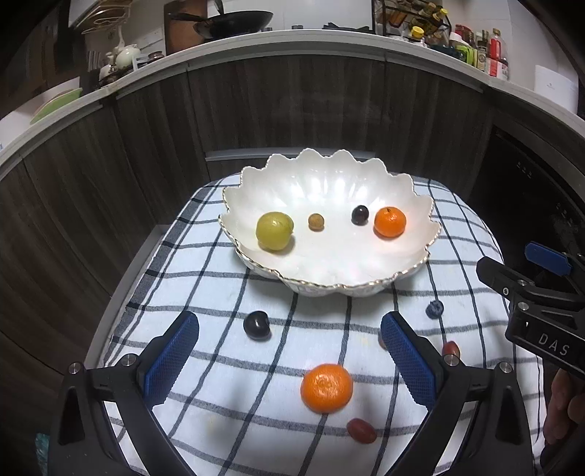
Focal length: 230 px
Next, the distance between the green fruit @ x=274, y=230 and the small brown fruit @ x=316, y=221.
71 millimetres.

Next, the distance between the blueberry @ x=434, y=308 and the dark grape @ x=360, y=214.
167 millimetres.

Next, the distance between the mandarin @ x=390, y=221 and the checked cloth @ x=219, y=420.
306 millimetres.

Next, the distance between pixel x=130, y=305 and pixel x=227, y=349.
150 millimetres.

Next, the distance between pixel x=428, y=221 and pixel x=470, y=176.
645 millimetres.

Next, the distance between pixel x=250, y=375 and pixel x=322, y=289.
109 millimetres.

